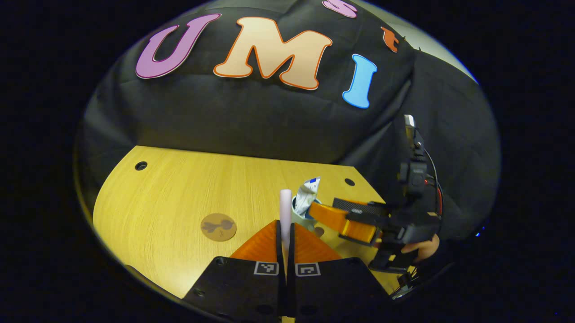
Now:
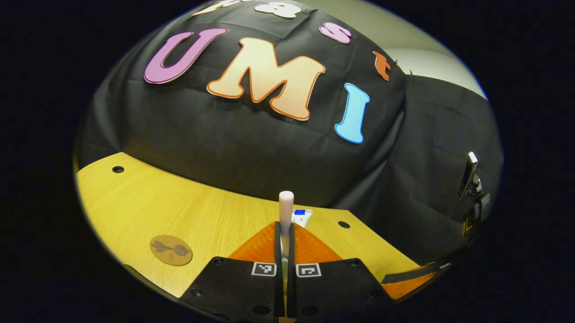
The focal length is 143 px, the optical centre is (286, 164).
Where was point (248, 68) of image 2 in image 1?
[252, 47]
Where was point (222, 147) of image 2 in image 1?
[239, 121]
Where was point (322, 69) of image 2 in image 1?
[329, 42]
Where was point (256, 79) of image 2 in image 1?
[263, 57]
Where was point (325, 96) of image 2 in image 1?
[333, 67]
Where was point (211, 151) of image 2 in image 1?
[228, 126]
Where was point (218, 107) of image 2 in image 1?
[228, 87]
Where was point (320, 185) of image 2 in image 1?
[329, 146]
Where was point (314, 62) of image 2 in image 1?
[320, 36]
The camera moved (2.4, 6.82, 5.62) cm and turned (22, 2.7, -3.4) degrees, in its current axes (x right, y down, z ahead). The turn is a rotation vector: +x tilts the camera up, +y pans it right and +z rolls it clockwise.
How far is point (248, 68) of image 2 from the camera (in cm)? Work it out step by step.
Match in image 1: (252, 47)
Lens distortion: too large to triangulate
Estimated depth ≈ 35.6 cm
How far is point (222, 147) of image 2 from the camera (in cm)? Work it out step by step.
Match in image 1: (239, 121)
Lens distortion: too large to triangulate
Estimated depth ≈ 43.5 cm
